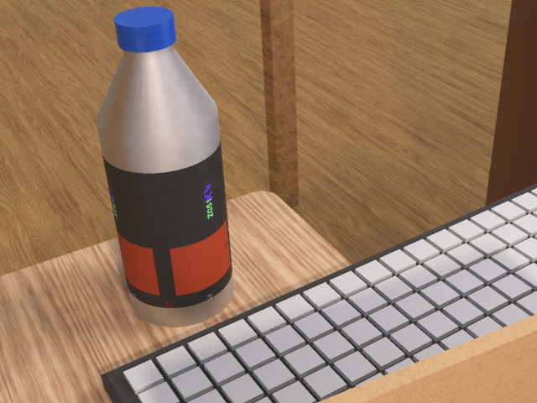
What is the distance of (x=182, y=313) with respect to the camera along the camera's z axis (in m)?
0.450

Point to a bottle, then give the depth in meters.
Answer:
(165, 176), 0.398 meters

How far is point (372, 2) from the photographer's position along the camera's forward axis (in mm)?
3291

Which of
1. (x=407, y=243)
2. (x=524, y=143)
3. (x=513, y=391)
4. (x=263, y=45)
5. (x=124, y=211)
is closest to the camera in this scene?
(x=513, y=391)

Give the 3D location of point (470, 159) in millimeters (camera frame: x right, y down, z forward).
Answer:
(566, -116, 2145)

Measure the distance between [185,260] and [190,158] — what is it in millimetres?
64

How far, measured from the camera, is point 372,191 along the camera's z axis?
2.034m

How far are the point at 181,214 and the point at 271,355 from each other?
9.0 cm

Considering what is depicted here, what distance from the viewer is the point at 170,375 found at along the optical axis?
1.313ft

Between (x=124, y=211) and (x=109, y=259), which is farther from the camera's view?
(x=109, y=259)

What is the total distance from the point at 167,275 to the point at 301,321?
80mm

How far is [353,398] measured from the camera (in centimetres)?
24.6

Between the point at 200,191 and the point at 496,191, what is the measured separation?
1037mm

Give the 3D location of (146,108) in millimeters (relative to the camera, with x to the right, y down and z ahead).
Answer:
(-62, -47, 386)

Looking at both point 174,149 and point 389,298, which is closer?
point 174,149

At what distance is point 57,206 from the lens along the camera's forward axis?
2043mm

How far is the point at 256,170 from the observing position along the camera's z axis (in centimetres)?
214.9

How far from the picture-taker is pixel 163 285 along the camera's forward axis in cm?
43.8
